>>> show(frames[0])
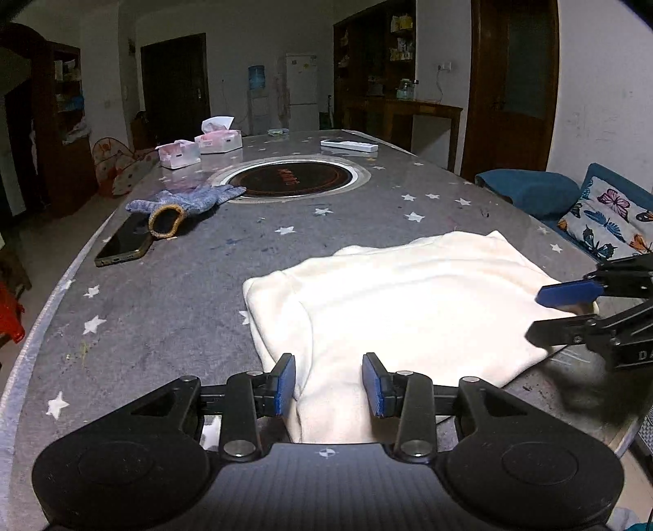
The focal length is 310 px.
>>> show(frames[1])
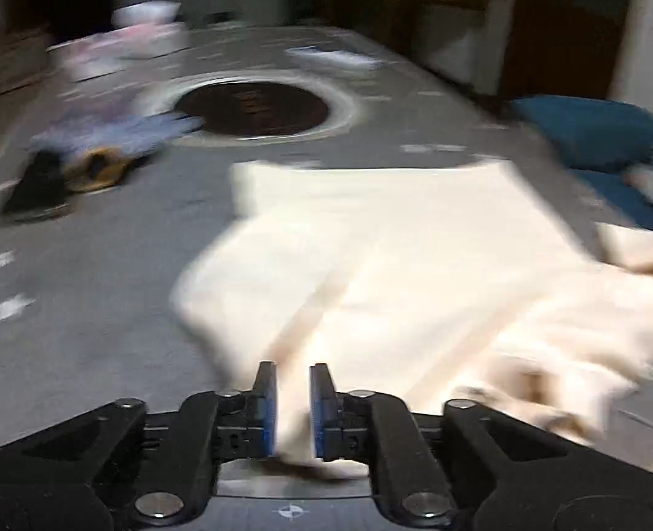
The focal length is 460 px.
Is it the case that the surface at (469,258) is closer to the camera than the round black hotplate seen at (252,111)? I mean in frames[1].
yes
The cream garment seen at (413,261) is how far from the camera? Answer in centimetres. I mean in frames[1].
roughly 33.3 cm
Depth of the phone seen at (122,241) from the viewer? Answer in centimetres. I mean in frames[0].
roughly 32.6 cm
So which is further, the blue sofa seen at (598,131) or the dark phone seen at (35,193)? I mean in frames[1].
the blue sofa
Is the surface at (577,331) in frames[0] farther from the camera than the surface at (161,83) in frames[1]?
no
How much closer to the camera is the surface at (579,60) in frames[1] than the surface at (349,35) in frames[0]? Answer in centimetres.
136.3 cm
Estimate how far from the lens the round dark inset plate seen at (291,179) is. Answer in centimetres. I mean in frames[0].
roughly 52.6 cm
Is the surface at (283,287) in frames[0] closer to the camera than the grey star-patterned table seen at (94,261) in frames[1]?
yes
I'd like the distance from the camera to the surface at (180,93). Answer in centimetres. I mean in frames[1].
roughly 61.9 cm
